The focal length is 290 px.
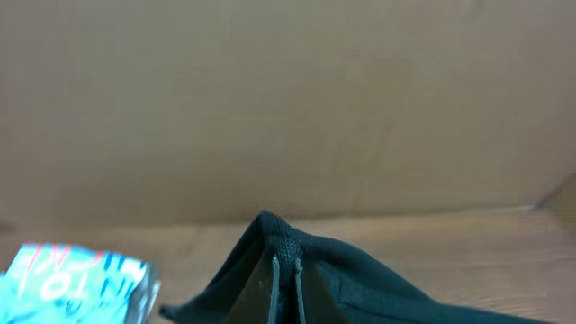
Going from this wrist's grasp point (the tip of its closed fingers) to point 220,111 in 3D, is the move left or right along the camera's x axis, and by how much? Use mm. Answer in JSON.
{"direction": "left", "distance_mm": 123}

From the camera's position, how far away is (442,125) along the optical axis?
2.125 ft

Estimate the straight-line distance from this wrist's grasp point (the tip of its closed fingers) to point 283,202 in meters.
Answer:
0.649

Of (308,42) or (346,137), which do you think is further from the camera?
(346,137)

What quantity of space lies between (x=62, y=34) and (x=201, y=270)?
1.649 ft

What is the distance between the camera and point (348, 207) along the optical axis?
80.3 centimetres

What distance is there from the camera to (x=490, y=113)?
646 mm

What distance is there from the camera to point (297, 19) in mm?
435

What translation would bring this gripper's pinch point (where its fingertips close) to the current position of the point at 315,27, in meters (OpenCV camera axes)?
(0.041, -0.242, 0.353)

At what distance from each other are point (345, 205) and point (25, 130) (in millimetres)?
693

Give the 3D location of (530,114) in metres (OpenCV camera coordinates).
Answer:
(0.559, -0.111, 0.670)

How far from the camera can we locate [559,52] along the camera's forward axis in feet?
1.831

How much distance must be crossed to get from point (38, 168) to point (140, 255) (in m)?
0.265

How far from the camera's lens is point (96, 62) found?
42.9 cm

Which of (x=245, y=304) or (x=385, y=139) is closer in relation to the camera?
(x=245, y=304)

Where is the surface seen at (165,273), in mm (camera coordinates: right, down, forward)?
(-272, 242, 637)

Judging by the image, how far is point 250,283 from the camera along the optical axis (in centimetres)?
7.1

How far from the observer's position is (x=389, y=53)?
1.643ft

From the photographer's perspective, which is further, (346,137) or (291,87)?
(346,137)

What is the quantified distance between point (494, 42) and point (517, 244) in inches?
24.76

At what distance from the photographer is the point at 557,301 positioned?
28.59 inches

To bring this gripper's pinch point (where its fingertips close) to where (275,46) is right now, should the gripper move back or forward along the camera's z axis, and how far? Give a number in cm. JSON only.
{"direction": "forward", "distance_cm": 36.3}

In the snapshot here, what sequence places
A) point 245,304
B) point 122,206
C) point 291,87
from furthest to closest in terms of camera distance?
point 122,206
point 291,87
point 245,304

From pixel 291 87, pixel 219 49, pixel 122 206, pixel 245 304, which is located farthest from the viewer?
pixel 122 206

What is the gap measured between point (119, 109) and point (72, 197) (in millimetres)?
268

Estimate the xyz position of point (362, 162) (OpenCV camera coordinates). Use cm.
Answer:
(17.1, -0.1, 68.6)

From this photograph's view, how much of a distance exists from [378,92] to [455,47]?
150 millimetres
